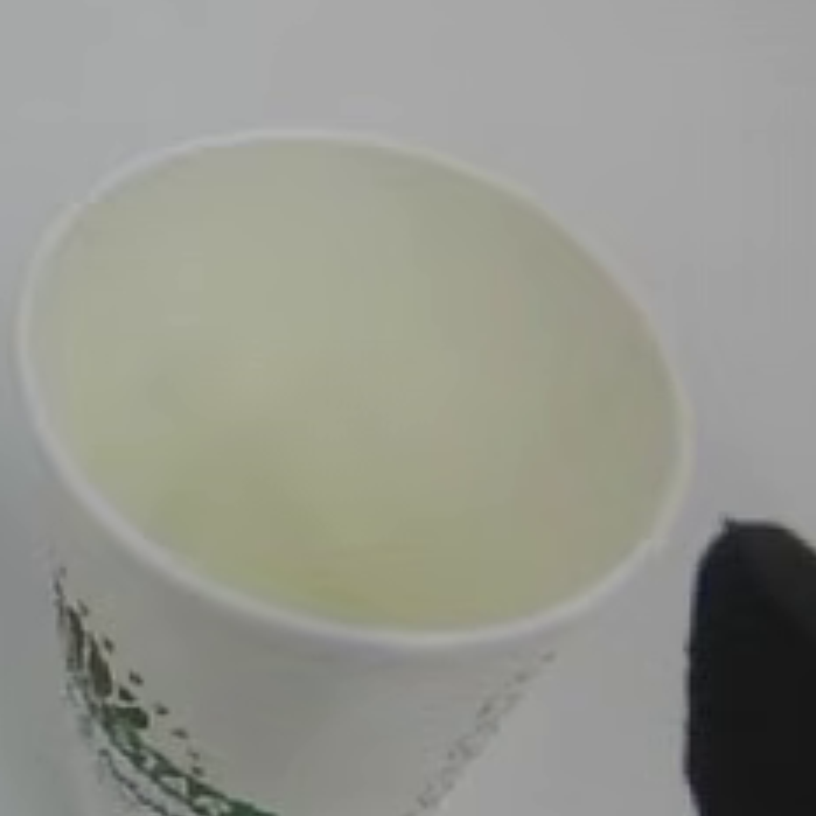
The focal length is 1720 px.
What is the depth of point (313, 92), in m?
0.436
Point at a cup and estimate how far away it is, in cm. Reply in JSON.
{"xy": [358, 418], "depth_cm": 27.5}
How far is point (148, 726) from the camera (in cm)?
22.9
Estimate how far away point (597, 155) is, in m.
0.428
